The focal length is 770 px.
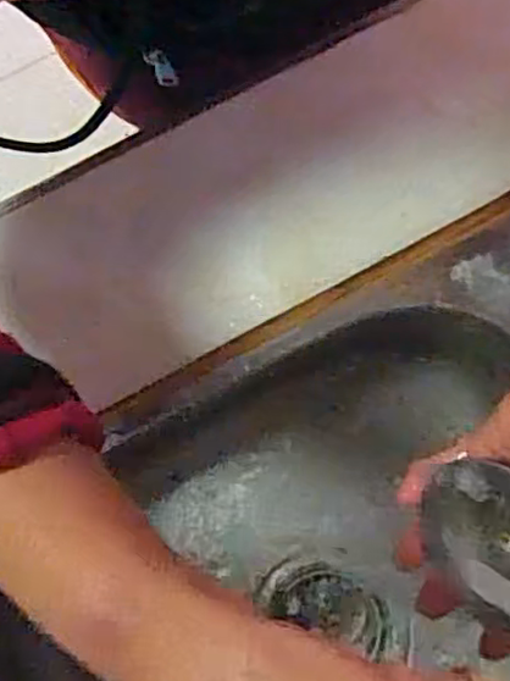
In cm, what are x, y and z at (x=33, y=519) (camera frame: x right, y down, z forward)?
(-6.4, 5.1, 23.2)

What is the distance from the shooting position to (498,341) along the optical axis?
52.7cm

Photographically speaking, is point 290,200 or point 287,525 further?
point 287,525

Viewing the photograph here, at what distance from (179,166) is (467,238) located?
0.16 m

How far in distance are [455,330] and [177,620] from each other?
37.2 cm

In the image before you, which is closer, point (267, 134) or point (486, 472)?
point (486, 472)

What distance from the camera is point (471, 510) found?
36.5 centimetres

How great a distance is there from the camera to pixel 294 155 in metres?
0.42

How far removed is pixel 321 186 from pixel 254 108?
5.8cm

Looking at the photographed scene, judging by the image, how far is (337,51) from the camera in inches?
16.74

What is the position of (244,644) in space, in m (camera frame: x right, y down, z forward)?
(-0.003, 0.080, 0.218)

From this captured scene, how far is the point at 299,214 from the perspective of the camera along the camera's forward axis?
0.42m

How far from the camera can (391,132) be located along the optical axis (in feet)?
1.38

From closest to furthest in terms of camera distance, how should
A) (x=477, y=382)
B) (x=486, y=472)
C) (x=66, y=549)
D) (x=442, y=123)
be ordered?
(x=66, y=549) < (x=486, y=472) < (x=442, y=123) < (x=477, y=382)

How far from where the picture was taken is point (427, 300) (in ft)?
1.40

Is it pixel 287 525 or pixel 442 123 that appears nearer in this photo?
pixel 442 123

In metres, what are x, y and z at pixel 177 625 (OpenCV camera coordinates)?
(-0.021, 0.075, 0.219)

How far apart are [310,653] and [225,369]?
216 millimetres

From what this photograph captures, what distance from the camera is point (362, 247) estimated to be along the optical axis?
1.383 feet

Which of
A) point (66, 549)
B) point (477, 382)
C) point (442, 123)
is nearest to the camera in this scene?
point (66, 549)

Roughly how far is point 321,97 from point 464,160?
0.09 metres

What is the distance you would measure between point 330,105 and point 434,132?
0.06 metres

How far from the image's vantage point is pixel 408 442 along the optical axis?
0.55 metres
